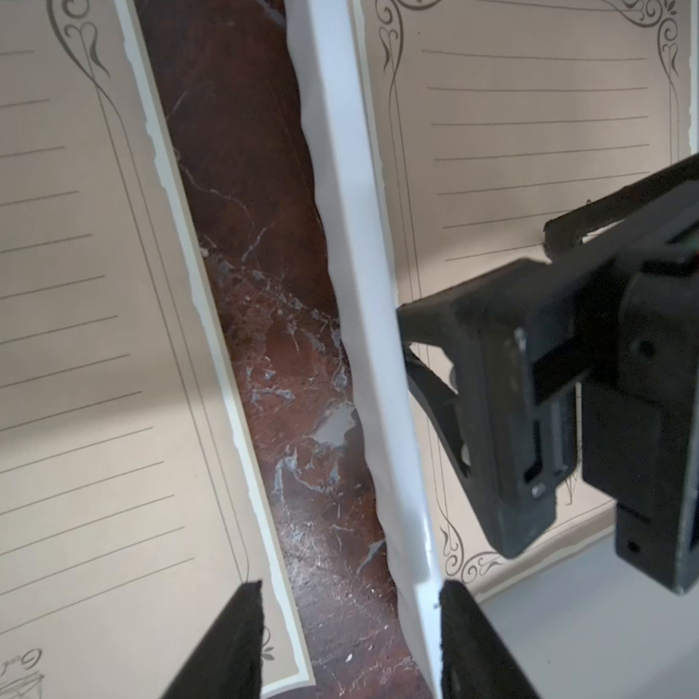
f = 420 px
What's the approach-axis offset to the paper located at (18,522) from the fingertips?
Something like 3.5 centimeters.

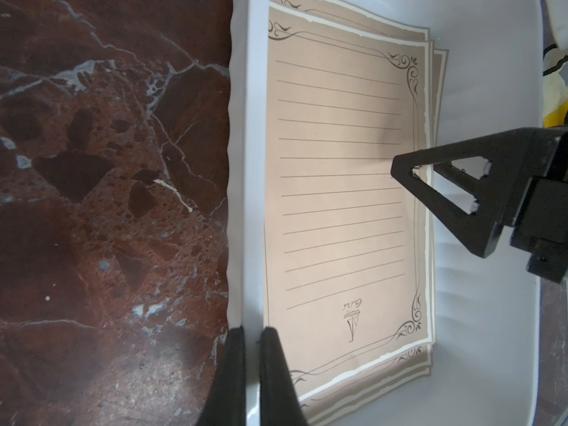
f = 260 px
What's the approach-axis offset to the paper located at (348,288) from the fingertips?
Something like 8.2 centimeters.

